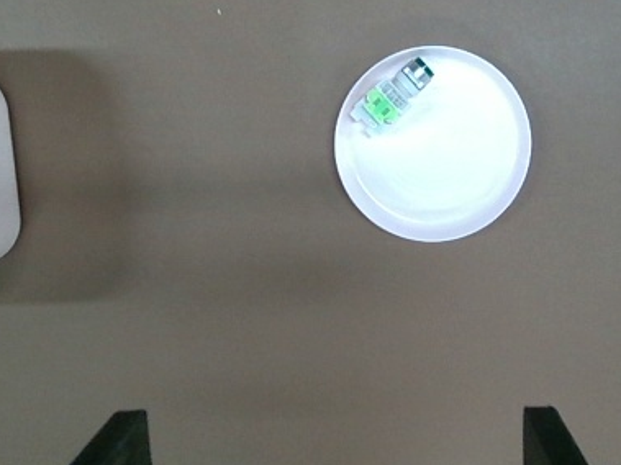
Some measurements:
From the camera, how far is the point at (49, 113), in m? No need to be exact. Maybe 0.66 metres.
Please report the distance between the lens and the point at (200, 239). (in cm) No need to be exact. About 66 centimetres.
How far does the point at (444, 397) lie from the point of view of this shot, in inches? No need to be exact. The camera is 26 inches from the point at (444, 397).
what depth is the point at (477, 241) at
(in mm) Close to 612 millimetres.
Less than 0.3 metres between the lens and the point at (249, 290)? No.
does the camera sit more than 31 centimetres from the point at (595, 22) Yes.
